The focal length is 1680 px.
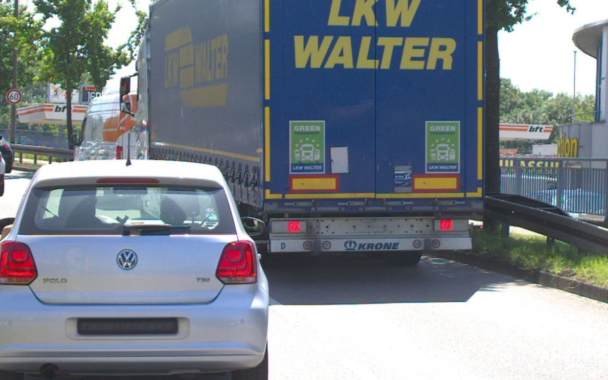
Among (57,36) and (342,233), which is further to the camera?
(57,36)

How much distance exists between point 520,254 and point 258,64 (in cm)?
424

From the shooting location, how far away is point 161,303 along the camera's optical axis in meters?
9.27

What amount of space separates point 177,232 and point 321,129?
364 inches

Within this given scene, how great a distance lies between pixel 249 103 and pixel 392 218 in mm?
2355

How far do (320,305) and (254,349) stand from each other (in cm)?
717

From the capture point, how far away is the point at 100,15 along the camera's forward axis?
58.3m

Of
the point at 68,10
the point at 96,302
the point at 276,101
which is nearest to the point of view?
the point at 96,302

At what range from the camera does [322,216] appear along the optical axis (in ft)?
62.2

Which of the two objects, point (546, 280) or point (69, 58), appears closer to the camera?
point (546, 280)

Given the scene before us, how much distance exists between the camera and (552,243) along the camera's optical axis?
22276 mm

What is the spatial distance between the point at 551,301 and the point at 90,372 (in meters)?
8.56

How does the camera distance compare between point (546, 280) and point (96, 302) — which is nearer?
point (96, 302)

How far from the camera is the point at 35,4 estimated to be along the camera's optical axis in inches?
2601

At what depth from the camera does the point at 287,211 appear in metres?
18.5

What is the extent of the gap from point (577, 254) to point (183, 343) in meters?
10.9

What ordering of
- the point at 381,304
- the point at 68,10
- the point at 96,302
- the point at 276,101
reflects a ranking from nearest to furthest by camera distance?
the point at 96,302 < the point at 381,304 < the point at 276,101 < the point at 68,10

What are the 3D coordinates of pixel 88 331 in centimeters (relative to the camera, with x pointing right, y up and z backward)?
(-115, -75, -894)

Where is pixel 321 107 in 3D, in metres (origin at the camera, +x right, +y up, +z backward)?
(0.19, 0.90, -18.45)

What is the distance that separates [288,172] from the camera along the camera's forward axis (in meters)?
18.3

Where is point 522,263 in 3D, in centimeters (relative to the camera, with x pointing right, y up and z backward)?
(261, -88, -2013)

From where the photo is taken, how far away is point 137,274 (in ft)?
30.5

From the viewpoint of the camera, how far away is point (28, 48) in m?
69.7
